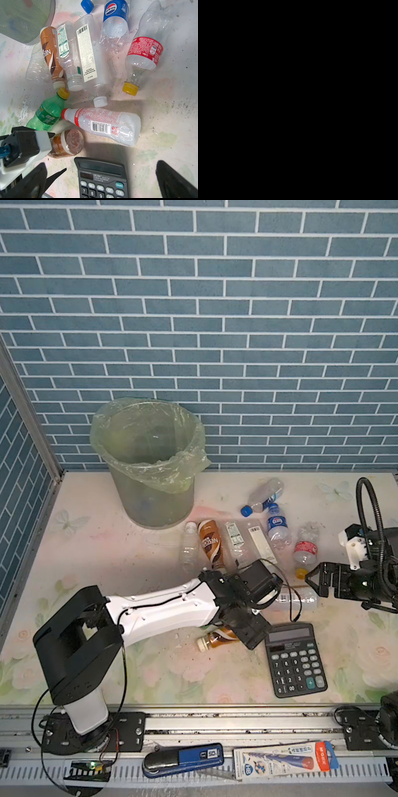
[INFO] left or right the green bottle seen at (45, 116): left
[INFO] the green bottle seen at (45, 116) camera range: 290 mm
